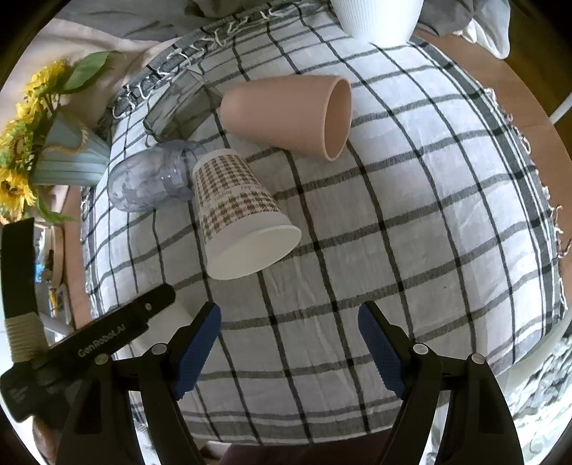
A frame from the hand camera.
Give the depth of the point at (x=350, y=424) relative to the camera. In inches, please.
6.2 in.
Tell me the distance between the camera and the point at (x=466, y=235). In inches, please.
6.0 in.
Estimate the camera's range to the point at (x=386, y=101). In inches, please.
7.1 in.
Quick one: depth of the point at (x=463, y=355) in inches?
5.4 in.
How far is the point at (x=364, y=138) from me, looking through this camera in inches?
7.3 in.
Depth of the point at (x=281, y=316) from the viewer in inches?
7.4 in.
